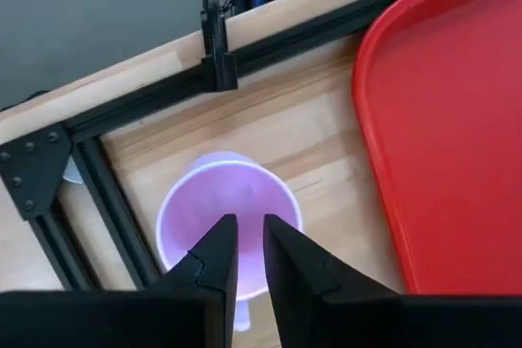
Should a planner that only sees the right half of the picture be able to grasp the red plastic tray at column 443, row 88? Yes.
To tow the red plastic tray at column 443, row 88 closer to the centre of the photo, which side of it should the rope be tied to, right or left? Left.
